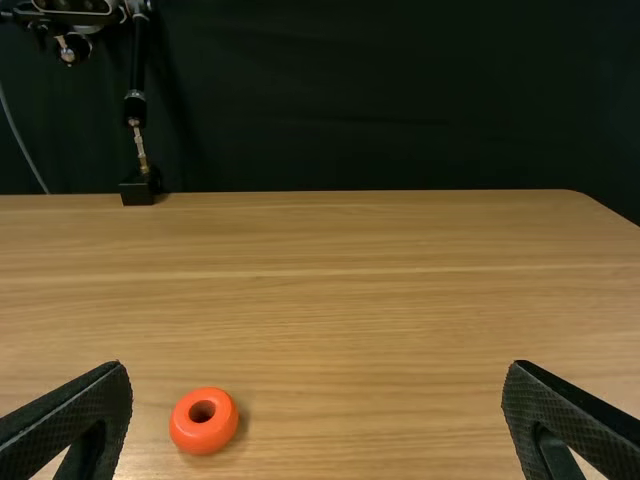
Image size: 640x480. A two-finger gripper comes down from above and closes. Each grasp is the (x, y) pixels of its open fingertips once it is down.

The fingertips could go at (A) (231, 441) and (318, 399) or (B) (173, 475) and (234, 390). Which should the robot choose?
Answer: B

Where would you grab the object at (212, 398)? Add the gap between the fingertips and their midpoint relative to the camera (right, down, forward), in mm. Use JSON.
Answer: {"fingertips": [[155, 445], [253, 411]], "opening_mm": 65, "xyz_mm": [-71, 124, 256]}

